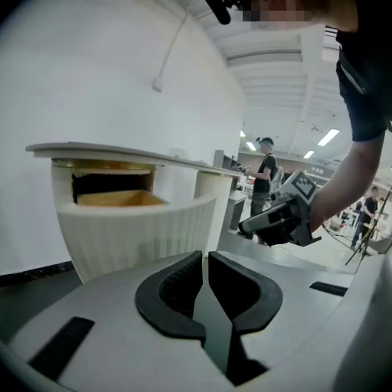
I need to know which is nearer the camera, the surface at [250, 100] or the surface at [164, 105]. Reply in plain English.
The surface at [164, 105] is in front.

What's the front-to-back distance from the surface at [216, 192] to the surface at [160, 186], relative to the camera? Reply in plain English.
Just about 0.21 m.

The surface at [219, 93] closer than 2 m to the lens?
Yes.

